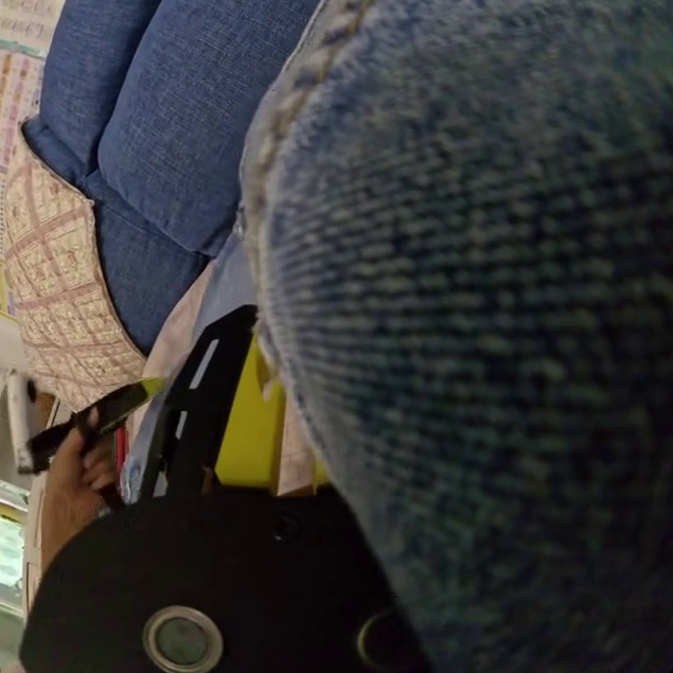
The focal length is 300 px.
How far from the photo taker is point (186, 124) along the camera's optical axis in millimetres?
338

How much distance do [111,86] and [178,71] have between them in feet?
0.658

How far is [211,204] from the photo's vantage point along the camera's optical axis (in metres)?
0.447

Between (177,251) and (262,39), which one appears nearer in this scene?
(262,39)

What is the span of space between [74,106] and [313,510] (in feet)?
2.490

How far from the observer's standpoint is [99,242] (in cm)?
51.6

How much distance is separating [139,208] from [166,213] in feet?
0.282

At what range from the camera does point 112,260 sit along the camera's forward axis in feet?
1.783

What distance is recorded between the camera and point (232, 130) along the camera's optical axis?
0.354 metres

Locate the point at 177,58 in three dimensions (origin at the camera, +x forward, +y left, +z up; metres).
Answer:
(0.274, 0.226, 0.399)

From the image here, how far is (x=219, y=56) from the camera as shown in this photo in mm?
275

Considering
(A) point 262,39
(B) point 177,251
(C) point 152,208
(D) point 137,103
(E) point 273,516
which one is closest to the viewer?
(E) point 273,516

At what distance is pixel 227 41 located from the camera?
0.262 meters

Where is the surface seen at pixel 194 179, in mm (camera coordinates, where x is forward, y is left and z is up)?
(403, 227, 249)

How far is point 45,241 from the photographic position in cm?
49.3

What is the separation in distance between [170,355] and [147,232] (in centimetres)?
28.5

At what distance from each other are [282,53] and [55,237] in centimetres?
66.2

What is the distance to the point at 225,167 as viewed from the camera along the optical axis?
0.398 m

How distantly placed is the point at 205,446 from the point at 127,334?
79.7 cm

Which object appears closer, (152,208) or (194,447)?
(194,447)

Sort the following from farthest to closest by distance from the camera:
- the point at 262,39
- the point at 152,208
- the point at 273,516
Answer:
the point at 152,208 → the point at 262,39 → the point at 273,516

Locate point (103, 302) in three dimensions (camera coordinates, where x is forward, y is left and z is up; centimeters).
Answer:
(58.9, 56.6, 6.9)

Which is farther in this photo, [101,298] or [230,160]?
[101,298]
